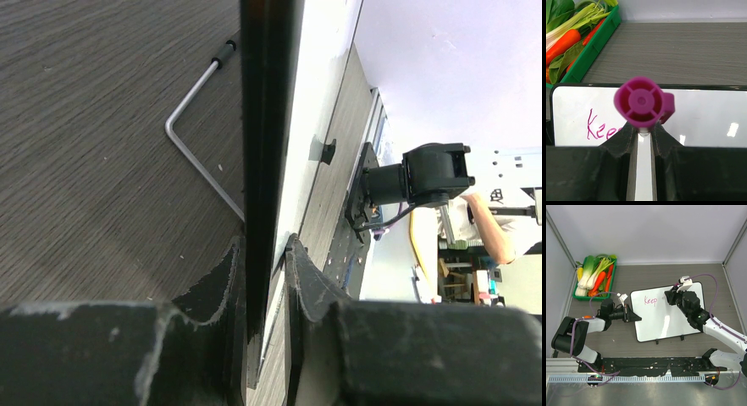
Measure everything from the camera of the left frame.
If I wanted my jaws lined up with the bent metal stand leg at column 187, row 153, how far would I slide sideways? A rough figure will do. left 0.06 m
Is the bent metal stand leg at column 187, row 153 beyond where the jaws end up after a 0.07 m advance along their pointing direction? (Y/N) Y
